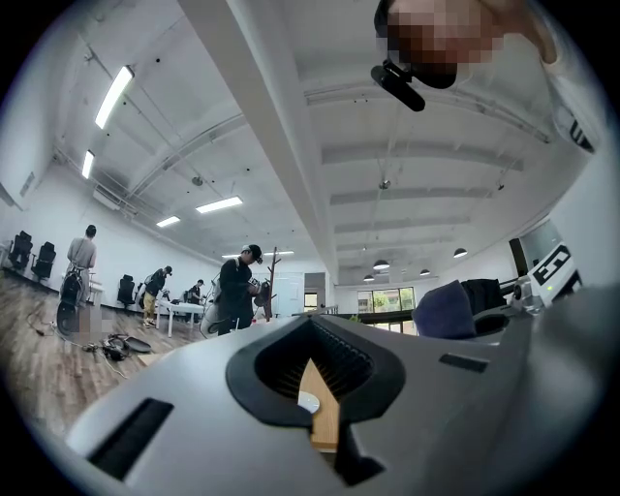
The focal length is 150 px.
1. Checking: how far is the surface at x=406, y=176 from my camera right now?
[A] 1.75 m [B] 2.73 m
B
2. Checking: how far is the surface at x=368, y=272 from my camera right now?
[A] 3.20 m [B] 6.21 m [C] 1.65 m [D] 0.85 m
B
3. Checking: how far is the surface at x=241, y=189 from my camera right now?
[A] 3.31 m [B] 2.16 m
A
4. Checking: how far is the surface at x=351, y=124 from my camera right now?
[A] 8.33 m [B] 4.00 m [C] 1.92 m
C
